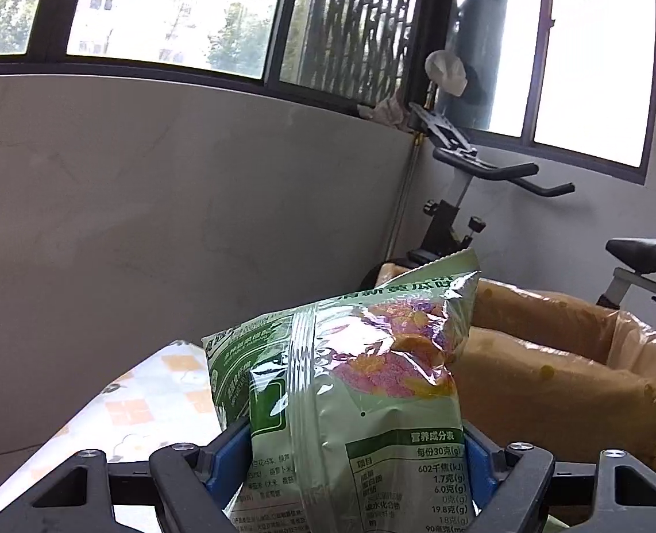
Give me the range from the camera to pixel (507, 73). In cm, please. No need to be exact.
It's about 151cm away.

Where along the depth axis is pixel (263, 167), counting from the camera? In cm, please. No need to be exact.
Its depth is about 127cm.

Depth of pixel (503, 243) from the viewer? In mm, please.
1410mm or so.

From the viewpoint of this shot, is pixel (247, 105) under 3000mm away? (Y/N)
Y.

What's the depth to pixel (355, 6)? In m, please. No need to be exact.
Estimated at 1.56m.

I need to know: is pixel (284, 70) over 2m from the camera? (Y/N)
N.

